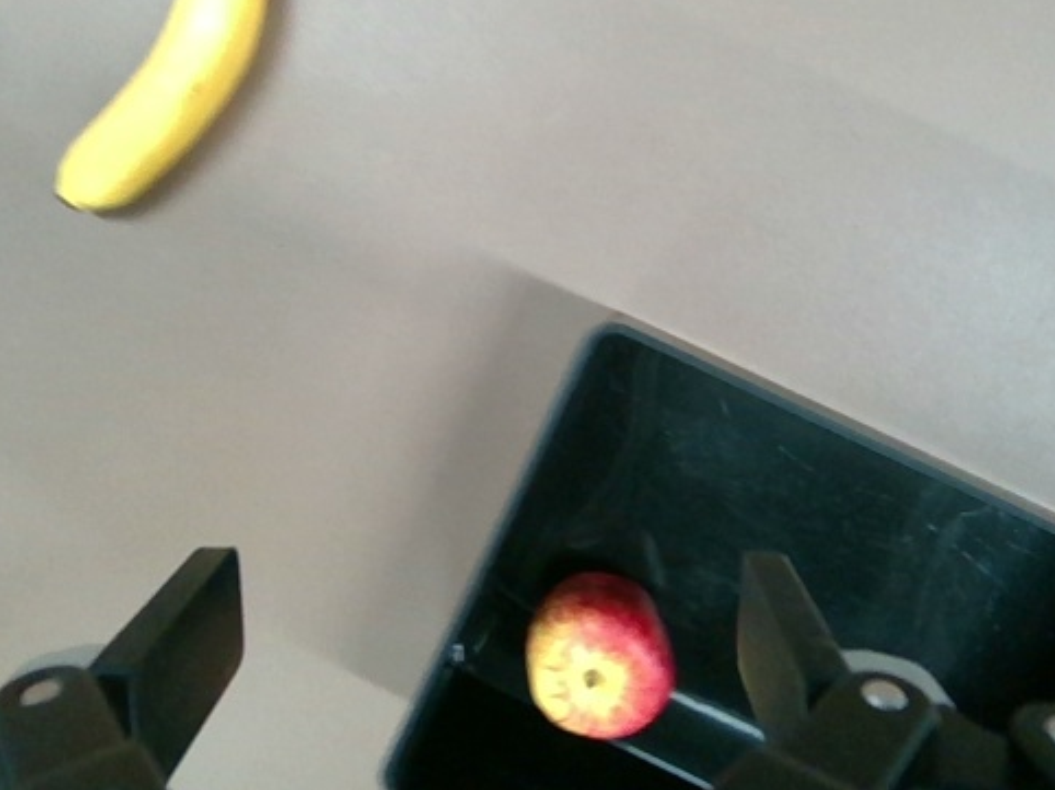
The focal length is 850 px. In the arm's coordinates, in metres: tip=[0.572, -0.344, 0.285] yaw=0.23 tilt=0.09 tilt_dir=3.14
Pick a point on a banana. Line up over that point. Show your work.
Banana: pixel (198, 60)
Going straight down, the gripper lands at: (572, 356)
Offset right in the image: about -0.183 m
Offset up in the image: about 0.156 m
Image right, in the arm's axes = (cos(yaw), sin(yaw)) = (cos(0.23), sin(0.23)) = (0.974, 0.228)
Image up, in the arm's axes = (-sin(yaw), cos(yaw)) = (-0.228, 0.974)
Move = offset right * image right + offset up * image up = -0.183 * (0.974, 0.228) + 0.156 * (-0.228, 0.974) = (-0.214, 0.110) m
Target = tip + move = (0.572, -0.344) + (-0.214, 0.110) = (0.358, -0.234) m
Length of the move = sqrt((-0.214)^2 + 0.110^2) = 0.241 m
Lined up to begin with (within 0.02 m)? 0.241 >= 0.02, so no
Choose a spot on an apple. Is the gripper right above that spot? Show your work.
Apple: pixel (603, 672)
Going straight down, the gripper lands at: (572, 356)
Offset right in the image: about 0.016 m
Offset up in the image: about -0.139 m
Image right, in the arm's axes = (cos(yaw), sin(yaw)) = (cos(0.23), sin(0.23)) = (0.974, 0.228)
Image up, in the arm's axes = (-sin(yaw), cos(yaw)) = (-0.228, 0.974)
Move = offset right * image right + offset up * image up = 0.016 * (0.974, 0.228) + (-0.139) * (-0.228, 0.974) = (0.047, -0.132) m
Target = tip + move = (0.572, -0.344) + (0.047, -0.132) = (0.619, -0.476) m
Length of the move = sqrt(0.047^2 + (-0.132)^2) = 0.140 m
Lined up (within 0.02 m)? 0.140 >= 0.02, so no
